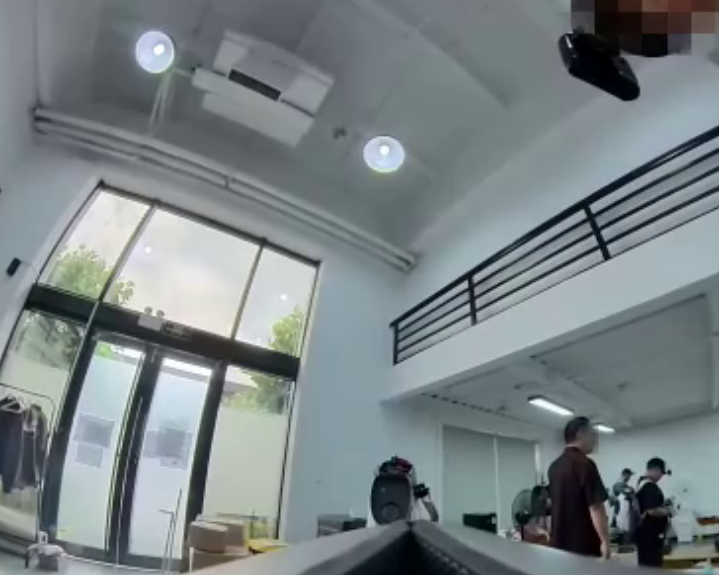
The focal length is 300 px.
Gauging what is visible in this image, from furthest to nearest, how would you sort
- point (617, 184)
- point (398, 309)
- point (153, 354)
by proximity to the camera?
point (398, 309) → point (153, 354) → point (617, 184)

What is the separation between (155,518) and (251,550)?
119.2 cm

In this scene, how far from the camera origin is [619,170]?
7.510 ft

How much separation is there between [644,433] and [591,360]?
12.686 feet

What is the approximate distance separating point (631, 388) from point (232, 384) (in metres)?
5.59

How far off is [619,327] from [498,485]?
385.1 centimetres

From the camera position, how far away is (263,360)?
3653mm

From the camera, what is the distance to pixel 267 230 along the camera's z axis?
4.49 m

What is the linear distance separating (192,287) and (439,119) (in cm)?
398.7

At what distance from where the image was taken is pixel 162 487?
95.12 inches

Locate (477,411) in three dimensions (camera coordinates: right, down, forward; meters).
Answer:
(2.110, 2.177, 4.720)

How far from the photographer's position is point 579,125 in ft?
9.52

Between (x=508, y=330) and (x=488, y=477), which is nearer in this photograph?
(x=508, y=330)

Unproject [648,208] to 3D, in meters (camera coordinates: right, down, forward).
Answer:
(2.413, -0.873, 1.950)

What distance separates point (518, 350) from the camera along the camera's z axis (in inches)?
93.88

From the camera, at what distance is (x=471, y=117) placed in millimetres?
3993

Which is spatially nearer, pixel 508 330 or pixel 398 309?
pixel 508 330

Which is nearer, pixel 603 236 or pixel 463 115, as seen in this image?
pixel 603 236

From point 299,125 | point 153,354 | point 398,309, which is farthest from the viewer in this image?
point 398,309

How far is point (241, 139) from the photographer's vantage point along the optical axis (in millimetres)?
4605

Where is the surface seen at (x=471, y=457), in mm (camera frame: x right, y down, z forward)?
(1882, 2829, 4224)

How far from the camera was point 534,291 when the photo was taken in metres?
2.72

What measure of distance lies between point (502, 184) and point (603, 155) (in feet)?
4.40
